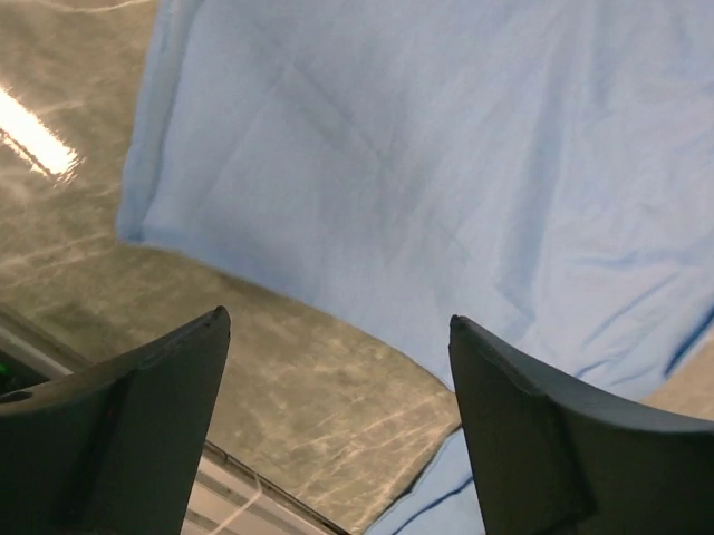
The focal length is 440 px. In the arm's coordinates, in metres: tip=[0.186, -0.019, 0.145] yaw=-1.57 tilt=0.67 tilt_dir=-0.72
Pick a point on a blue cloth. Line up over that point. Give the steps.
Blue cloth: at (403, 164)
Going straight down, the gripper lands at: (241, 220)
Error right in the picture ≈ 0.109 m
Error up in the picture ≈ 0.026 m
Picture right, in the arm's axes = (cos(yaw), sin(yaw)) = (cos(-1.57), sin(-1.57)) = (0.001, -1.000)
Picture up, in the arm's axes = (-sin(yaw), cos(yaw)) = (1.000, 0.001)
Move = error right · picture right + error up · picture up = 0.109 · (0.001, -1.000) + 0.026 · (1.000, 0.001) = (0.026, -0.109) m
Target = tip + move = (0.186, -0.019) + (0.026, -0.109) = (0.212, -0.128) m
Distance to move = √(0.026² + (-0.109)²) = 0.112 m
Lined up before the move (within 0.02 m)? 0.112 ≥ 0.02, so no
